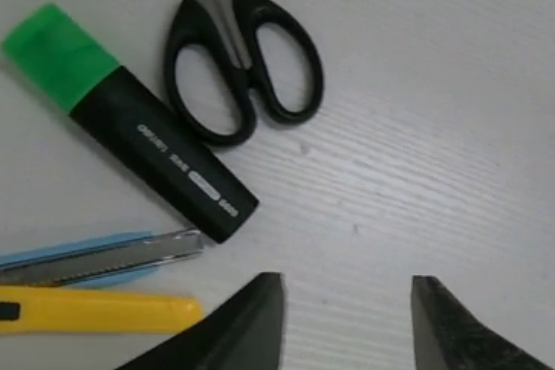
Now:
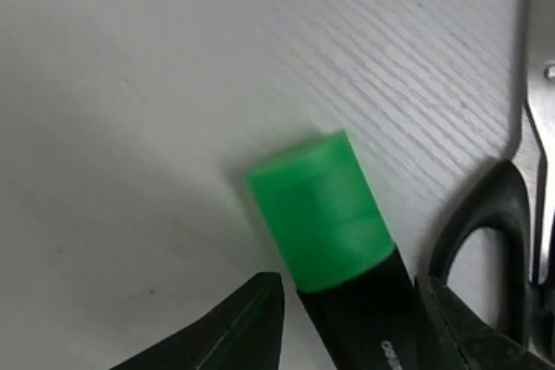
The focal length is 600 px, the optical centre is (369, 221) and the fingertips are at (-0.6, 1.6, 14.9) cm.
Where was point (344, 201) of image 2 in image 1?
[68, 40]
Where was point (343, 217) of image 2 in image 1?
[71, 51]
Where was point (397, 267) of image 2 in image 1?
[126, 76]
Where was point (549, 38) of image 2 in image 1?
out of view
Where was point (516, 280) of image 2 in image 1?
[227, 71]
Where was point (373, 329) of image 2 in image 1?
[128, 120]
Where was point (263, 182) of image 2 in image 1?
[10, 43]
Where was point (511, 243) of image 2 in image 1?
[212, 49]
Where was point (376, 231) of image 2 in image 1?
[101, 56]
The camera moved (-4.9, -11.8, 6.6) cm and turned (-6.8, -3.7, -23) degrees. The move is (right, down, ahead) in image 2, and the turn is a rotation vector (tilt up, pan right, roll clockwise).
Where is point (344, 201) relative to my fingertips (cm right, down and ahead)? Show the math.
In image 1: (68, 40)
Lens distortion: small
Without the rotation = (68, 40) rotated by (6.8, 3.7, 23) degrees = (210, -134)
Disparity in y = -134 − 201 = -335 px
Pixels from centre = -134 − 221 = -355 px
Depth = (focal length × move down − pixels from centre × move ahead) ÷ disparity = (600 × (-11.8) − (-355) × 6.6) ÷ (-335) = (-7080 − (-2343)) ÷ (-335) = -4737 ÷ (-335) = 14.1 cm
Right of the camera = (x − centre x) × depth ÷ focal length = (344 − 369) × 14.1 ÷ 600 = -0.6 cm
Down from the camera = (y − centre y) × depth ÷ focal length = (201 − 221) × 14.1 ÷ 600 = -0.5 cm
From the fingertips = (right, down, depth) − fingertips = (-0.6, -0.5, 14.1) − (-0.6, 1.6, 14.9) = (0.0, -2.1, -0.8) cm
Between the fingers? no
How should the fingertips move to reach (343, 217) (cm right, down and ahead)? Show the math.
In image 1: (71, 51)
Lens distortion: small
Without the rotation = (71, 51) rotated by (6.8, 3.7, 23) degrees = (208, -122)
Disparity in y = -122 − 217 = -339 px
Pixels from centre = -122 − 221 = -343 px
Depth = (focal length × move down − pixels from centre × move ahead) ÷ disparity = (600 × (-11.8) − (-343) × 6.6) ÷ (-339) = (-7080 − (-2263.8)) ÷ (-339) = -4816.2 ÷ (-339) = 14.2 cm
Right of the camera = (x − centre x) × depth ÷ focal length = (343 − 369) × 14.2 ÷ 600 = -0.6 cm
Down from the camera = (y − centre y) × depth ÷ focal length = (217 − 221) × 14.2 ÷ 600 = -0.1 cm
From the fingertips = (right, down, depth) − fingertips = (-0.6, -0.1, 14.2) − (-0.6, 1.6, 14.9) = (0.0, -1.7, -0.7) cm
Between the fingers? maybe
